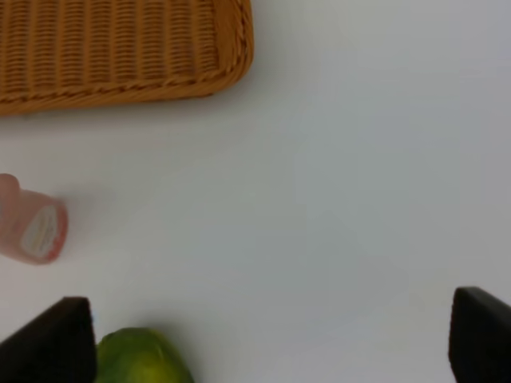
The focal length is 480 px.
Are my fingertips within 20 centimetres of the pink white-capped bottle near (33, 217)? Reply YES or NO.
NO
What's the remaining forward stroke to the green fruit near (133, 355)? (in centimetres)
Estimated 15.6 centimetres.
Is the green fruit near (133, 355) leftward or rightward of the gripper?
Left, as far as I can tell.
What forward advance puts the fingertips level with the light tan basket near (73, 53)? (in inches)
The light tan basket near (73, 53) is 14.1 inches ahead.
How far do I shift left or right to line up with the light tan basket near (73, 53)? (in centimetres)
My estimate is 16.7 centimetres left.
